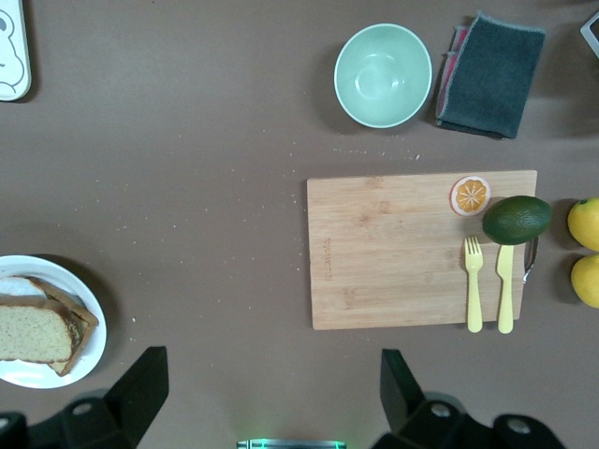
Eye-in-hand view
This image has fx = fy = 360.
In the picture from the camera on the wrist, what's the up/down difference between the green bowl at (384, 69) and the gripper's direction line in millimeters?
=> 227 up
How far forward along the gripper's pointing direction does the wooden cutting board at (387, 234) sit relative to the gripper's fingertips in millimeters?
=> 366
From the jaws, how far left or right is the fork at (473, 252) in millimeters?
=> 264 right
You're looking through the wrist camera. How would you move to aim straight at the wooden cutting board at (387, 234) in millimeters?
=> 140 right, 5 up
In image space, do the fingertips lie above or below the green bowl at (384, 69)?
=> below
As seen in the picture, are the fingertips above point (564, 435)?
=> yes
